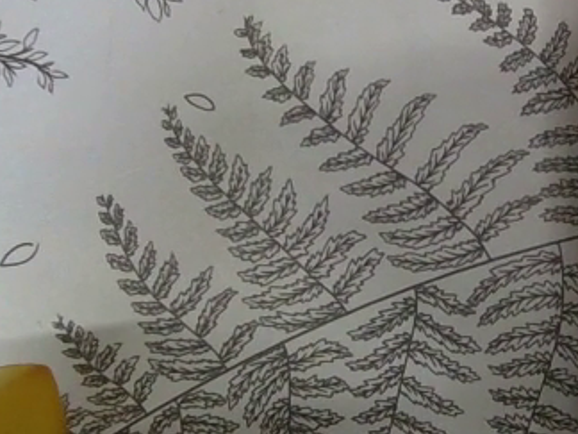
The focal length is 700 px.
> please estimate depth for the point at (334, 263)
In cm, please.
about 11.6 centimeters
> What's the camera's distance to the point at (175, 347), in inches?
about 4.7 inches
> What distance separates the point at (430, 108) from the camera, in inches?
about 4.4 inches
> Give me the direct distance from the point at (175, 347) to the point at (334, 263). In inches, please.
about 1.1 inches
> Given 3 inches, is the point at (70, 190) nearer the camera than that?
no
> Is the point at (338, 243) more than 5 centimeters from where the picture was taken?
yes
